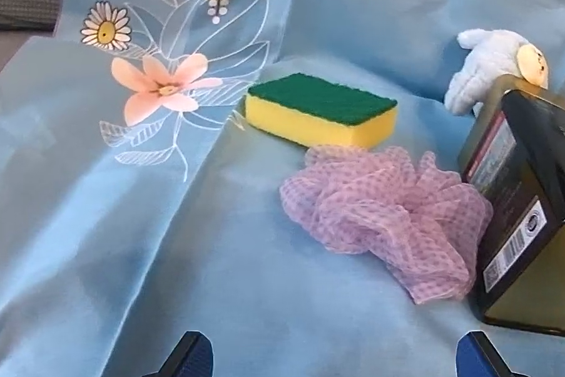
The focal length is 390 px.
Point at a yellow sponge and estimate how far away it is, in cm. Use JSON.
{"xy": [321, 110], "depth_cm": 23.5}
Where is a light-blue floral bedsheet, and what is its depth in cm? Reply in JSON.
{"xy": [26, 243], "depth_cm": 17.0}
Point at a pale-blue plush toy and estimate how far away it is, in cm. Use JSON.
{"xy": [483, 68], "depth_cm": 24.2}
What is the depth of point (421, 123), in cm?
32.1
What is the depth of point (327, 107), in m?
0.239
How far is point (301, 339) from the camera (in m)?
0.174
